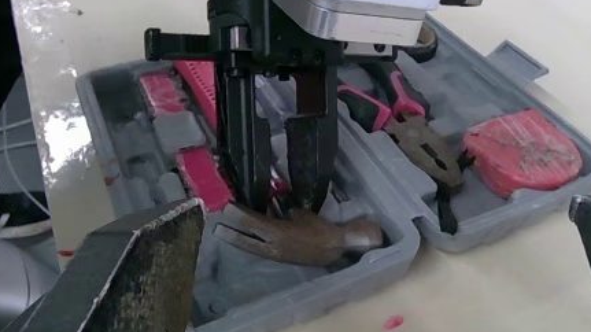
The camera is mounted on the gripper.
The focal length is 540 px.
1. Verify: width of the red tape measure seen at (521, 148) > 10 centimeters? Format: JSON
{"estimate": false}
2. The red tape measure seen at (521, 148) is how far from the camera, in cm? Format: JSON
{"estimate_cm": 28.7}
